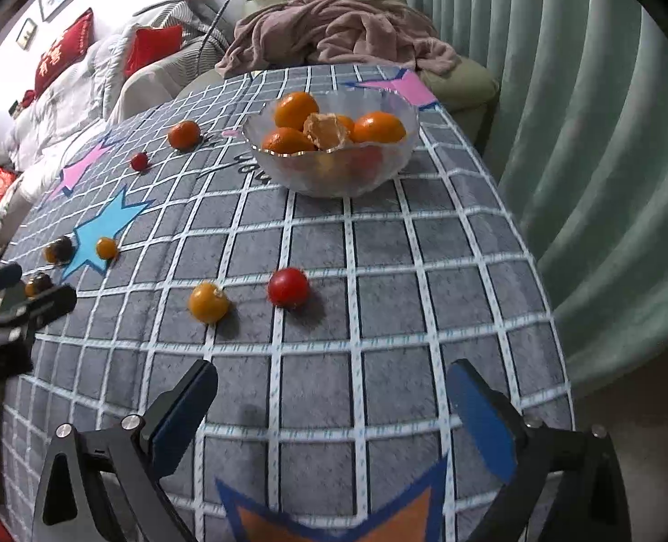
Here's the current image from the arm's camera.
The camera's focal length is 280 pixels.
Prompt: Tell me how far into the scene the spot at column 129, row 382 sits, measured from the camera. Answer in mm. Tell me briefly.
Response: The camera is separated from the spot at column 129, row 382 by 124 mm.

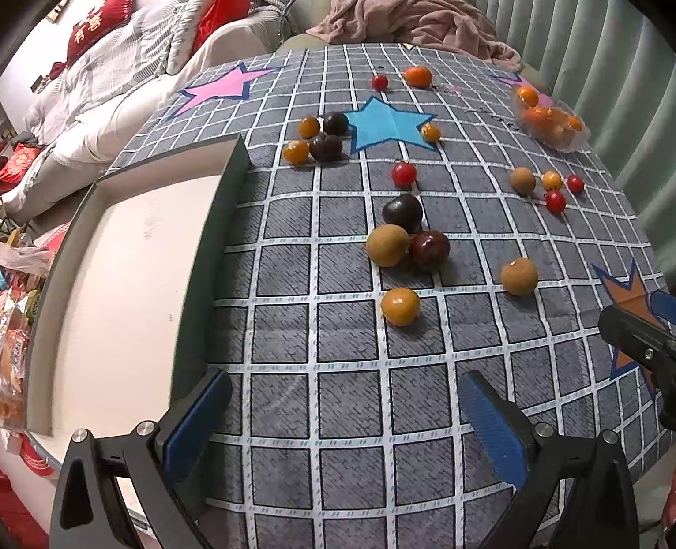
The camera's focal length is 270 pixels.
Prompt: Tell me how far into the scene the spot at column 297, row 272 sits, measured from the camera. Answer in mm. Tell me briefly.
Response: The camera is separated from the spot at column 297, row 272 by 176 mm.

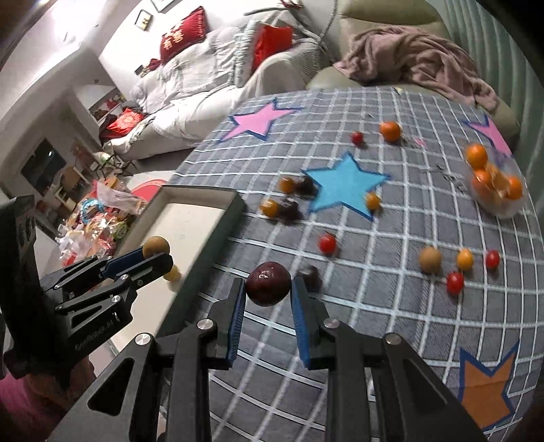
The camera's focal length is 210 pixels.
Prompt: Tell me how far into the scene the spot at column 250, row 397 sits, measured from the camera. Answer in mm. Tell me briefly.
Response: The camera is separated from the spot at column 250, row 397 by 163 mm.

